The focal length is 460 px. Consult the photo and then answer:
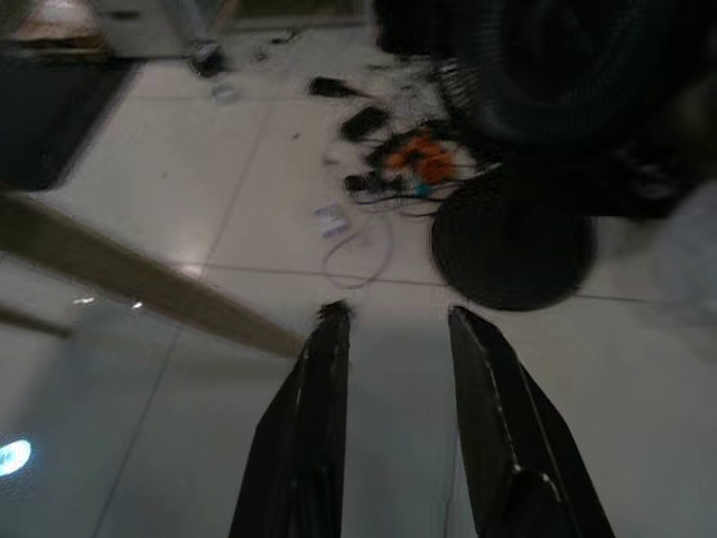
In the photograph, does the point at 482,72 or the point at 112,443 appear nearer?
the point at 482,72

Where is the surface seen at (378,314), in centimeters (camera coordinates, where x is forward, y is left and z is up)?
(88.1, -3.0, -8.8)

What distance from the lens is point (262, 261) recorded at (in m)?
0.978

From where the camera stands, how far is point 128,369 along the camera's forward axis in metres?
0.898

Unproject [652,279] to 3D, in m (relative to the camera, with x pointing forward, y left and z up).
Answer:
(0.836, -0.535, -0.020)

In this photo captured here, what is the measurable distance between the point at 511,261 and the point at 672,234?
271 millimetres

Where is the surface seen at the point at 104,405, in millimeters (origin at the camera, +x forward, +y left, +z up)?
(872, 495, -263)

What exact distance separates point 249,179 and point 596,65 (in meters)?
0.787

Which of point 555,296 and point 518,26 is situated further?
point 555,296

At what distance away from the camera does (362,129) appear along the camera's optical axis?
3.689ft

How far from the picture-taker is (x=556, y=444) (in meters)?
0.071

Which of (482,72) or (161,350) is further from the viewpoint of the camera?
(161,350)

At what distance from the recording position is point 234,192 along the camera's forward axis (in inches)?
42.87

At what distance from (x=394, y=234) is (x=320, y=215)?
17.5cm

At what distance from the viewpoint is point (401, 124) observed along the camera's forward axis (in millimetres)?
1124

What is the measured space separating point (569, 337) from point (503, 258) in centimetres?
18.6

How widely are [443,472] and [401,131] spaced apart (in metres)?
0.759

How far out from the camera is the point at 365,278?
3.029ft

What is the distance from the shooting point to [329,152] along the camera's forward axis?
43.69 inches

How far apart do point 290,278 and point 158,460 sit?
41.2cm

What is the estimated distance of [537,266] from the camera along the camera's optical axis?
86.1cm
